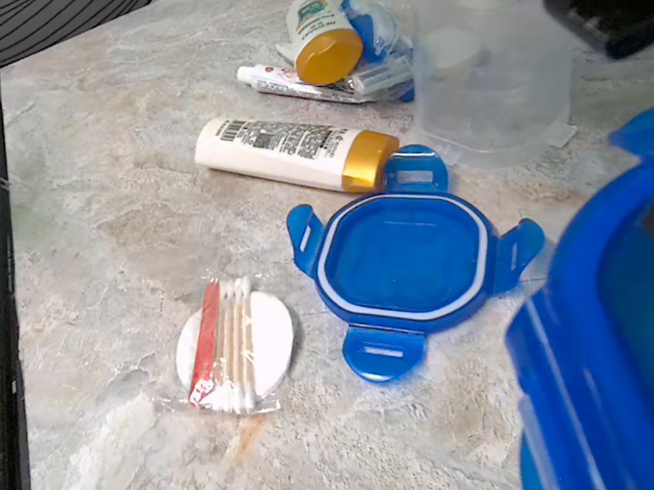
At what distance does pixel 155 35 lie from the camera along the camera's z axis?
1.781 ft

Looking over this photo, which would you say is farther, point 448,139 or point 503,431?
point 448,139

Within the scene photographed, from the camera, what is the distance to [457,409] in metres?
0.25

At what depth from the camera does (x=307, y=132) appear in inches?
13.73

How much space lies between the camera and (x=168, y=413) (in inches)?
10.36

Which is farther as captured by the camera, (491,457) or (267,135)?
(267,135)

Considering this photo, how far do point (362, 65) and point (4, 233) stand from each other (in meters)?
0.26

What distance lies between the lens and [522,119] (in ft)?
1.10

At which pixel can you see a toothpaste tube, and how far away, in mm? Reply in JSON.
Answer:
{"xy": [274, 80], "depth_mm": 420}

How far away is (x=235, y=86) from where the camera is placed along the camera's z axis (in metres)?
0.45

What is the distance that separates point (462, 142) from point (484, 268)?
84 millimetres

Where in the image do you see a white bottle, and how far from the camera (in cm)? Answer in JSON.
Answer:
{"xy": [294, 151], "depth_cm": 34.3}

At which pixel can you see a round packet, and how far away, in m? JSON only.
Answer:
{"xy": [232, 346], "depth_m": 0.281}

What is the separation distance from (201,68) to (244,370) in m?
0.29

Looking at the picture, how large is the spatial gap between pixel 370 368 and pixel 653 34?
0.620ft

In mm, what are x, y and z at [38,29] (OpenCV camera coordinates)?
(-311, -218, 597)

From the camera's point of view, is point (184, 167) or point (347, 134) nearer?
point (347, 134)

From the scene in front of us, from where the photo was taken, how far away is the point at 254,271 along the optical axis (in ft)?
1.04

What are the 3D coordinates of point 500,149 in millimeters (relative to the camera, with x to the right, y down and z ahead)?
(90, -49, 346)

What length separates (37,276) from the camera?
33.8 centimetres
